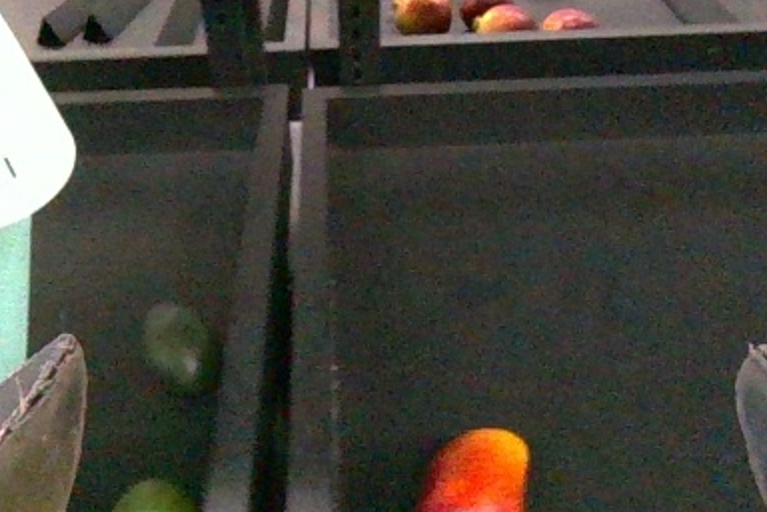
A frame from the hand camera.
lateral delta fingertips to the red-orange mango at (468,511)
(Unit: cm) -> Around 6.5 centimeters to the right.
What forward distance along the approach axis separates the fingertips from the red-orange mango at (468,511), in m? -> The red-orange mango at (468,511): 0.245 meters.
